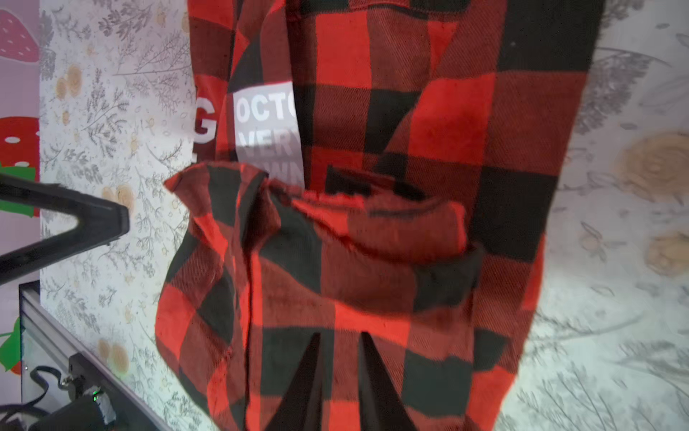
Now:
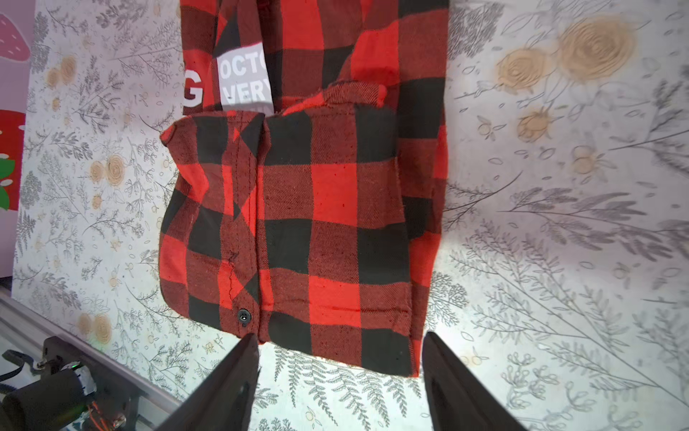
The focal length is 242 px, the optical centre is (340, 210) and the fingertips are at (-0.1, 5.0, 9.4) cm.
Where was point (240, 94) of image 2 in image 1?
[261, 144]
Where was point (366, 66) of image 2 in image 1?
[434, 131]
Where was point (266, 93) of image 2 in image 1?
[295, 146]
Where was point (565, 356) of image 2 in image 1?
out of view
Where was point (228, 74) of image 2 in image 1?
[246, 117]
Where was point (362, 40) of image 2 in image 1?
[432, 91]
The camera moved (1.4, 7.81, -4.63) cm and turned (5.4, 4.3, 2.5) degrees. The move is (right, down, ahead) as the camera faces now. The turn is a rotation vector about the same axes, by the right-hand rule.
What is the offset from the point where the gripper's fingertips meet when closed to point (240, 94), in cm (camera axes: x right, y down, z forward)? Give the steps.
Same point in image 1: (261, 144)
Lens distortion: small
With the camera's turn undone = (261, 144) rotated by (-5.4, -4.3, -2.5) degrees = (240, 170)
Parallax in y = 170 - 94 = 76 px
Pixels from centre = 170 - 210 = -40 px
Depth = (focal length · move down - pixels from centre · move ahead) / parallax = (242 · 7.81 - (-40) · (-4.63)) / 76 = (1890.02 - 185.2) / 76 = 1704.82 / 76 = 22.4 cm
Right of the camera ≈ -9.2 cm
Down from the camera ≈ -10.0 cm
From the fingertips = (right, down, depth) - fingertips = (-9.2, -10.0, 22.4) - (-0.1, 5.0, 9.4) = (-9.1, -15.0, 13.0) cm
Between the fingers? no
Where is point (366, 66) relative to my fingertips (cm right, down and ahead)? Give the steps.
Same point in image 1: (434, 131)
Lens distortion: small
With the camera's turn undone = (434, 131) rotated by (-5.4, -4.3, -2.5) degrees = (409, 154)
Parallax in y = 154 - 66 = 88 px
Pixels from centre = 154 - 210 = -56 px
Depth = (focal length · move down - pixels from centre · move ahead) / parallax = (242 · 7.81 - (-56) · (-4.63)) / 88 = (1890.02 - 259.28) / 88 = 1630.74 / 88 = 18.5 cm
Right of the camera ≈ 2.0 cm
Down from the camera ≈ -10.3 cm
From the fingertips = (right, down, depth) - fingertips = (2.0, -10.3, 18.5) - (-0.1, 5.0, 9.4) = (2.1, -15.3, 9.1) cm
Between the fingers? no
